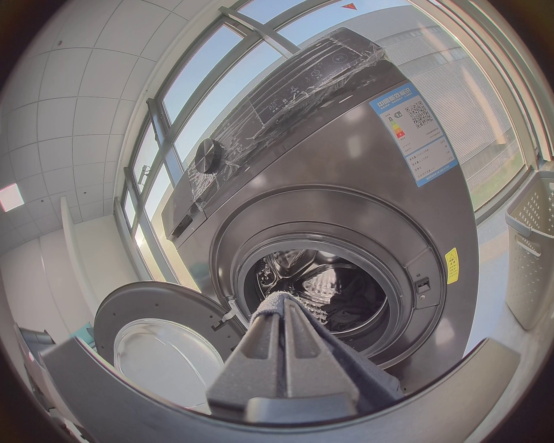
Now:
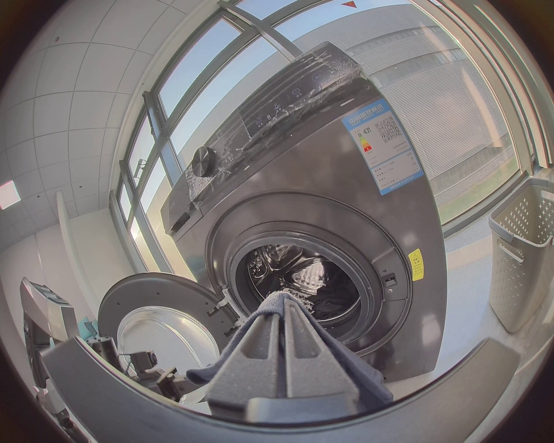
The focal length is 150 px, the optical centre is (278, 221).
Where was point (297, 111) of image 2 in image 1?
[318, 92]
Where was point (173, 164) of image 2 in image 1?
[178, 170]
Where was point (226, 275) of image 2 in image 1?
[233, 285]
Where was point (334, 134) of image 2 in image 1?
[362, 119]
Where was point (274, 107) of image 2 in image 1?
[290, 90]
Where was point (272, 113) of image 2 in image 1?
[289, 96]
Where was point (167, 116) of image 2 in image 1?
[171, 122]
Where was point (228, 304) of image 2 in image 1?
[235, 317]
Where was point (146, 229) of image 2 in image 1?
[151, 236]
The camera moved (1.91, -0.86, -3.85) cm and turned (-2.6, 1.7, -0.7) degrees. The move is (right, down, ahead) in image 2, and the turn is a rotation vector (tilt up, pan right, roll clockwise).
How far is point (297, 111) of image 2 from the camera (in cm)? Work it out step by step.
In image 1: (318, 92)
Lens distortion: too large to triangulate
Depth by eye ≈ 17.4 cm
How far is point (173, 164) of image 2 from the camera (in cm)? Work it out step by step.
In image 1: (178, 170)
Lens distortion: too large to triangulate
Depth by eye ≈ 131.3 cm
